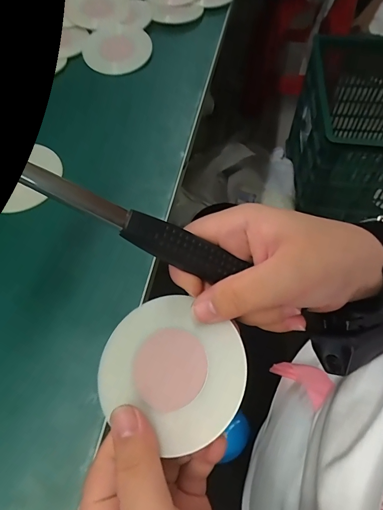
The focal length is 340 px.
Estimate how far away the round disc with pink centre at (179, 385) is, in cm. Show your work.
Opposite edges: (171, 295), (171, 458)
Real span ≈ 9.5 cm
Span in pixels = 458 − 295 = 163 px
Distance from the camera = focal length × real span / span in pixels = 340 × 9.5 / 163 = 19.8 cm
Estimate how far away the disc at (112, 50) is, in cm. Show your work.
Opposite edges: (82, 50), (152, 50)
Real span ≈ 9.0 cm
Span in pixels = 152 − 82 = 70 px
Distance from the camera = focal length × real span / span in pixels = 340 × 9.0 / 70 = 43.7 cm
